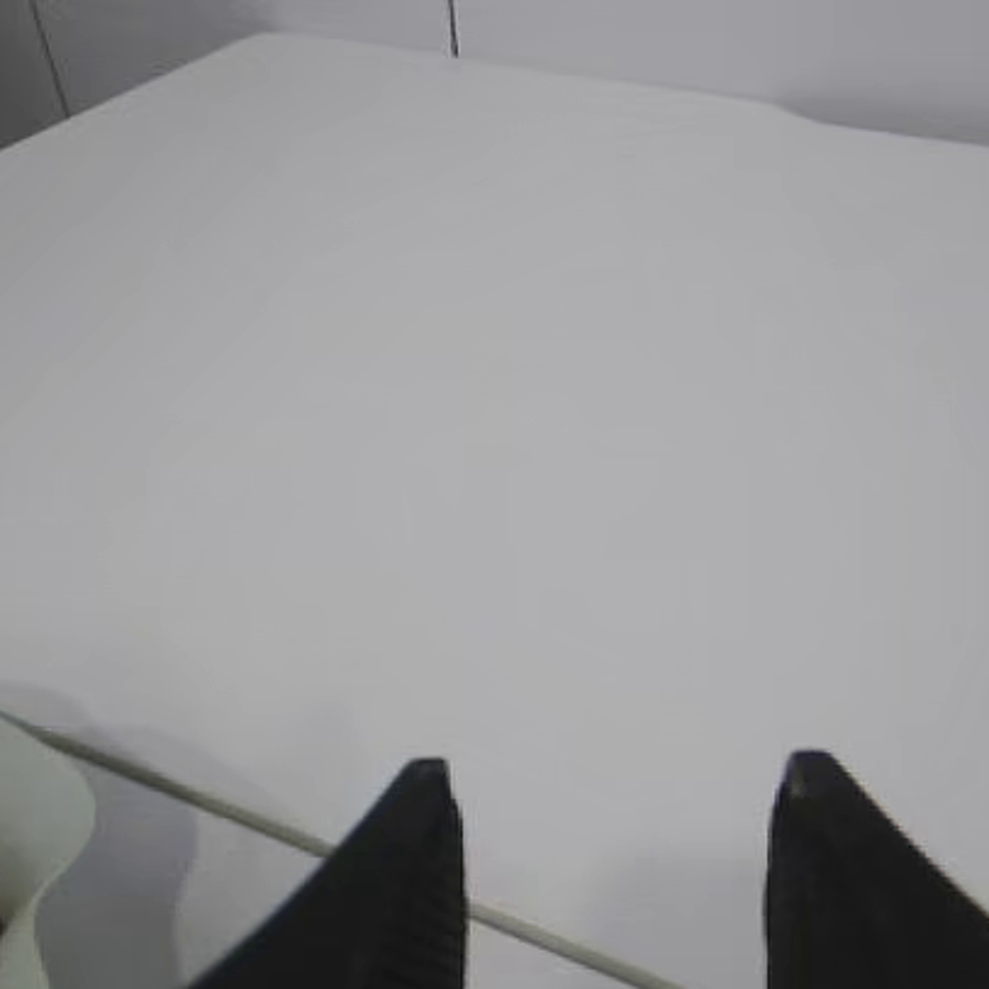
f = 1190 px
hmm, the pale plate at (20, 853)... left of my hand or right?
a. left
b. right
a

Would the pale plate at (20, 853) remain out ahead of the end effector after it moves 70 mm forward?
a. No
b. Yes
b

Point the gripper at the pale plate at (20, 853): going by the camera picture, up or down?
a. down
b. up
a

